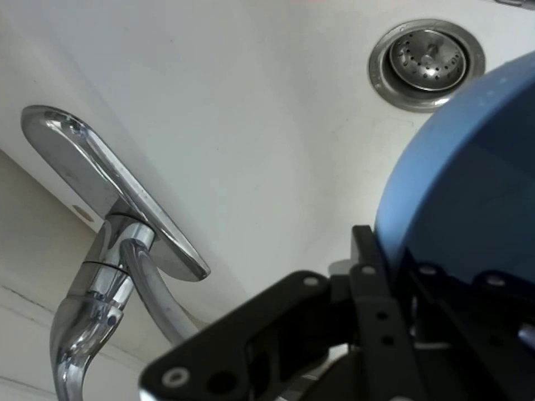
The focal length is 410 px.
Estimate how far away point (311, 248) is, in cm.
64.9
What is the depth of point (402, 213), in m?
0.133
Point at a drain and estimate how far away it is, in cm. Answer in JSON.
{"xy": [426, 59], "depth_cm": 42.5}
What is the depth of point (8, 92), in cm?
27.5
